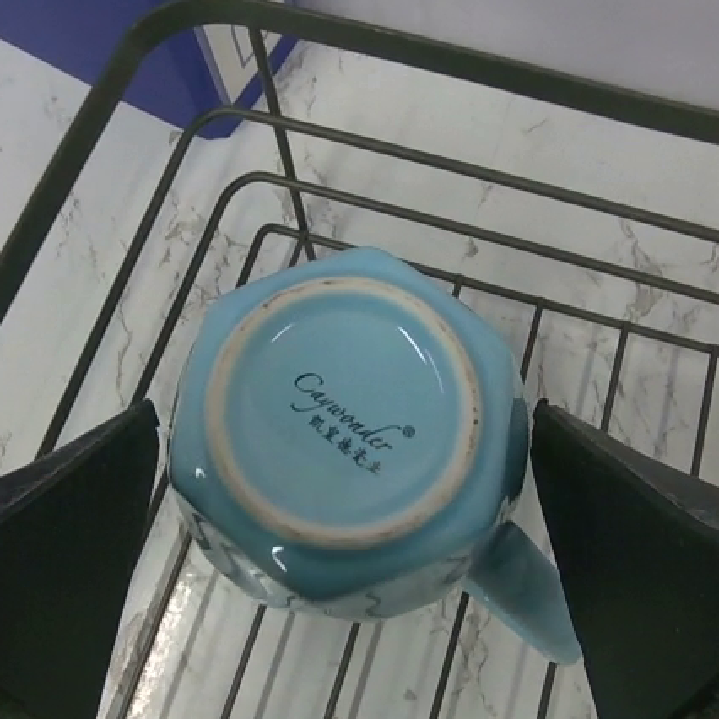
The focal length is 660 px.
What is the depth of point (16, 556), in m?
0.09
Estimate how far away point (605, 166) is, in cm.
27.5
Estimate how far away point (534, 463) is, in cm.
14.7
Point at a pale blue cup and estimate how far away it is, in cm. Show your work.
Location: (348, 427)
Opposite edges: (310, 264), (385, 616)
Span in the image = sqrt((385 - 310)^2 + (616 - 264)^2) = 360 px
True span: about 6.4 cm
Depth = focal length * true span / span in the image = 660 * 6.4 / 360 = 11.7 cm
